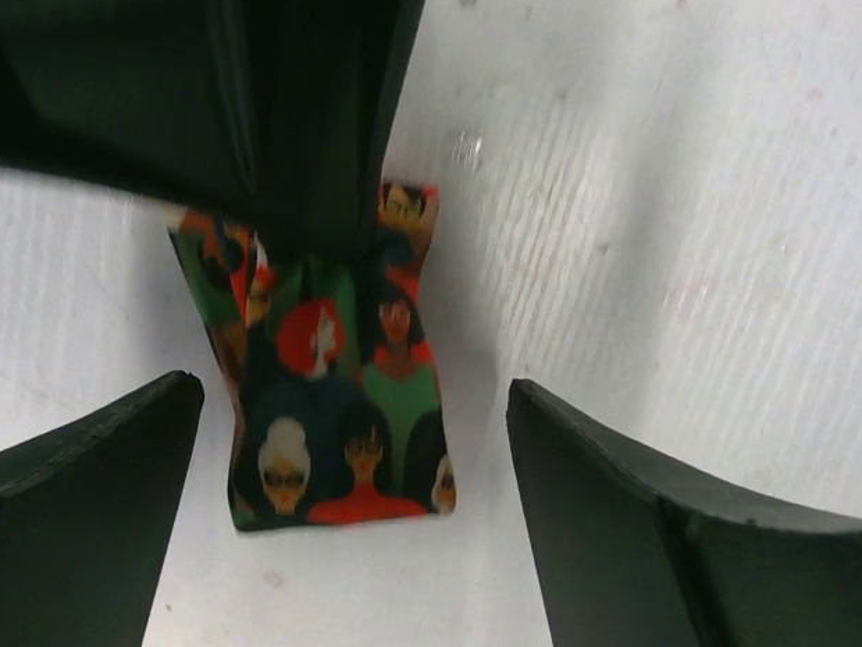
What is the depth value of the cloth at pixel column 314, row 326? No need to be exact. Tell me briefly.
The depth is 13 centimetres.
